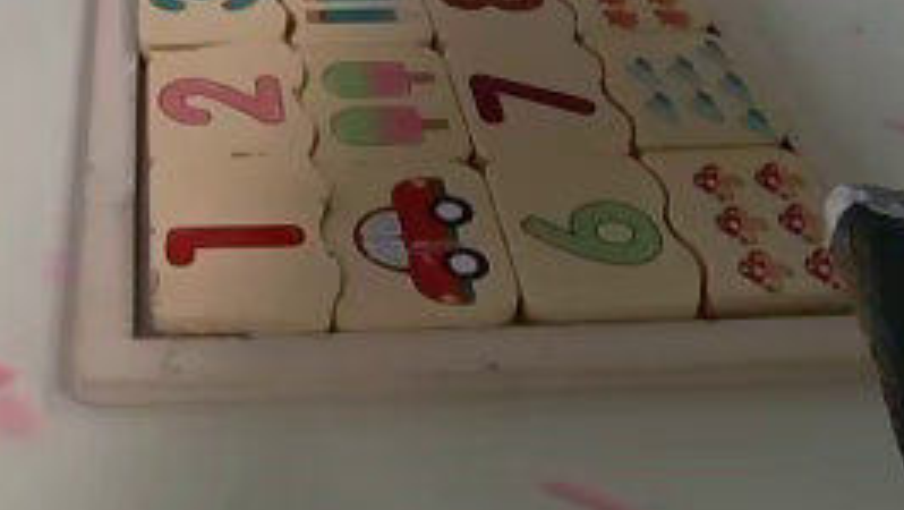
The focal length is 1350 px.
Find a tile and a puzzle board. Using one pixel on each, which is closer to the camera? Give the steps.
Tile: at (412, 236), depth ≈ 21.1 cm
Puzzle board: at (436, 134), depth ≈ 23.2 cm
Comparison: 21.1 < 23.2
Closer: tile
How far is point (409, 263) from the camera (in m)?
0.206
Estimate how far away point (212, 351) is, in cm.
19.2
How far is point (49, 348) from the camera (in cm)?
19.3
